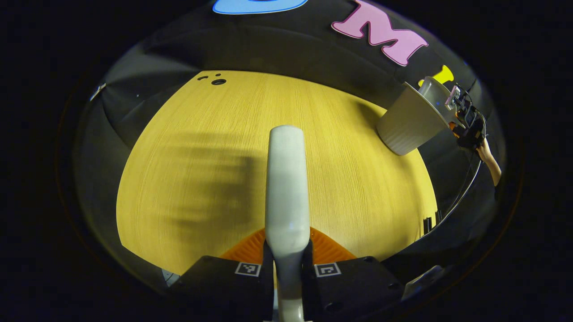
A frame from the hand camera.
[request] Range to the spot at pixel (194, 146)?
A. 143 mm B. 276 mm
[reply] B
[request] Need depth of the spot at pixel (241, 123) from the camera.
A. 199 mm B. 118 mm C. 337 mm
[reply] C
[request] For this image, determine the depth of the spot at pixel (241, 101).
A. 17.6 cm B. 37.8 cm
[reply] B
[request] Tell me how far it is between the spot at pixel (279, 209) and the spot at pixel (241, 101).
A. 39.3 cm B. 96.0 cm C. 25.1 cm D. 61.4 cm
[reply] A
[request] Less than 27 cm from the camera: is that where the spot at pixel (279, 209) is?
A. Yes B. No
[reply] A
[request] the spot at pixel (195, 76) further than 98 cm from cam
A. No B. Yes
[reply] A
